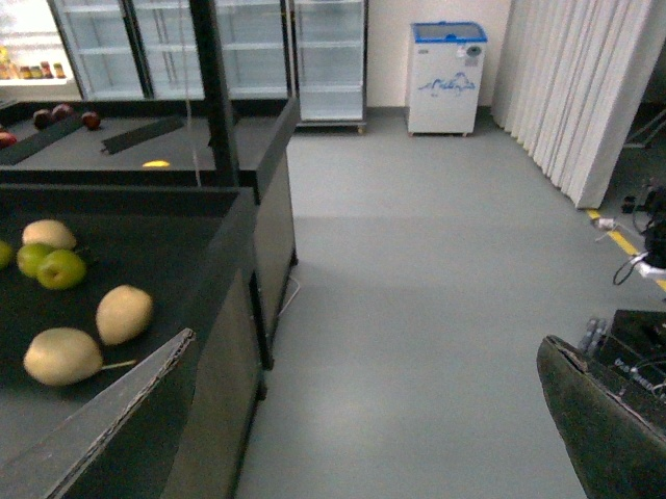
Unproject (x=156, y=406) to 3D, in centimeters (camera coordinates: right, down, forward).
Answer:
(-3.4, 2.9, 7.9)

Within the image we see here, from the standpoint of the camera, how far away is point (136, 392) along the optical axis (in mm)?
75

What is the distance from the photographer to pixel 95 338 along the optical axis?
66.4 centimetres

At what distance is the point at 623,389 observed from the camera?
7.8 cm

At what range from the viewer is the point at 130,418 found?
7.1cm

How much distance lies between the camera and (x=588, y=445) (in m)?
0.082

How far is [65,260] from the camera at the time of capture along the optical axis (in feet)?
2.517

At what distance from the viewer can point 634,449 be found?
7.1 centimetres

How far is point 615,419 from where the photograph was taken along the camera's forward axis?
2.94 inches

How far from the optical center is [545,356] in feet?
0.317

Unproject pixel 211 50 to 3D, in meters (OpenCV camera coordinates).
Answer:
(-0.258, -0.434, 0.874)
